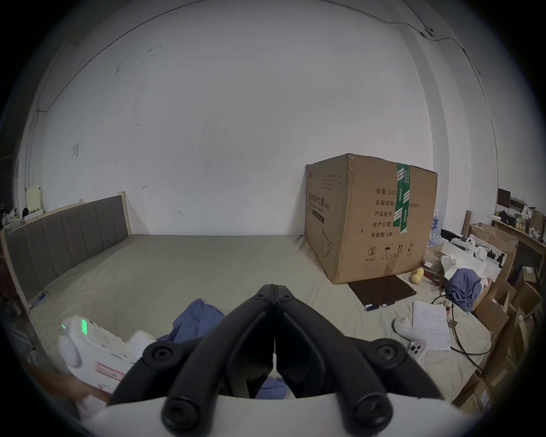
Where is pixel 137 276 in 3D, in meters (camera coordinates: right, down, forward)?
(-0.620, 0.262, 0.540)

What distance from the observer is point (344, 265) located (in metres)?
0.562

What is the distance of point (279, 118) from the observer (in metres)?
0.966

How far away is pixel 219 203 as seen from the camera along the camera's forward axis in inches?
43.03

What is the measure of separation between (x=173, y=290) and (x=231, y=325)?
0.609m

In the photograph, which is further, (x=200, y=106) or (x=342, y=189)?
(x=200, y=106)

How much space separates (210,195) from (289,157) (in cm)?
59.9

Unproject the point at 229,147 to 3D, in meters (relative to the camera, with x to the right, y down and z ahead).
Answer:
(-0.292, -0.480, 1.004)

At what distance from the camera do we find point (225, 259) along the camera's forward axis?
0.782 m

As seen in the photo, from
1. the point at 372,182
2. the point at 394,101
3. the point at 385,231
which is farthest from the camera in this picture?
the point at 394,101

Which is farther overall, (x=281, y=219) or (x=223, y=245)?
(x=281, y=219)

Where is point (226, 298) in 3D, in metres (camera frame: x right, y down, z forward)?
(-0.159, 0.274, 0.504)

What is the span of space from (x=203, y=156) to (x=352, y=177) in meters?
0.959

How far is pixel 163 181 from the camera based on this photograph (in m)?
1.024

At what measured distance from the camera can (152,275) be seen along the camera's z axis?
572 mm

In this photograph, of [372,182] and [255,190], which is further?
[255,190]

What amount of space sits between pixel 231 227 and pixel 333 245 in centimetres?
75.5

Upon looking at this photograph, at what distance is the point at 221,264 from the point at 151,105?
1.361 meters

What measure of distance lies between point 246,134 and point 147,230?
1110 millimetres

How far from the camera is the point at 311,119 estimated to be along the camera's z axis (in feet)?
3.188

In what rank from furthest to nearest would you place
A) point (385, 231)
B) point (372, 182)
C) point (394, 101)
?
point (394, 101) > point (385, 231) > point (372, 182)

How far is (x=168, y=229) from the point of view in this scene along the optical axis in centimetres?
111.3

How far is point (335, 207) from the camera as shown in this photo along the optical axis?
597 millimetres
